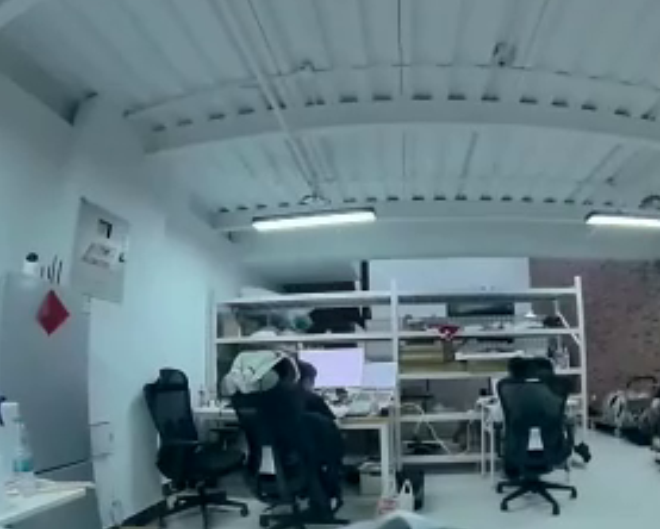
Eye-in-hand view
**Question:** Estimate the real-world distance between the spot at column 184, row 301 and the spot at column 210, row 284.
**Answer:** Around 1.8 feet, point to point.

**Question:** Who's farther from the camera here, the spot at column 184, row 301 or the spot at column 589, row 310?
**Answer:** The spot at column 589, row 310, it's more distant.

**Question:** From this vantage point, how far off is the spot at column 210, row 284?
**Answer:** It's roughly 13.1 feet from the lens.

